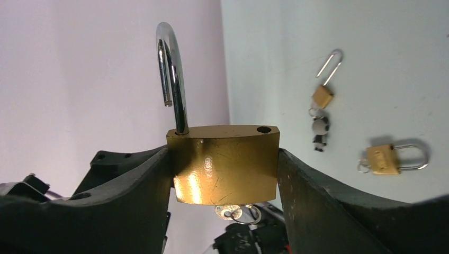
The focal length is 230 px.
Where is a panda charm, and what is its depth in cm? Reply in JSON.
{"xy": [320, 125], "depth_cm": 36.4}
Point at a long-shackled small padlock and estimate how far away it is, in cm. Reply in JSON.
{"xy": [380, 161], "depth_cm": 28.1}
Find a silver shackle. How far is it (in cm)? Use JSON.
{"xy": [169, 56], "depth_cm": 12.0}
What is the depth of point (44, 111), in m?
0.573
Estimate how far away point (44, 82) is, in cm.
56.9
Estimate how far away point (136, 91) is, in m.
0.664
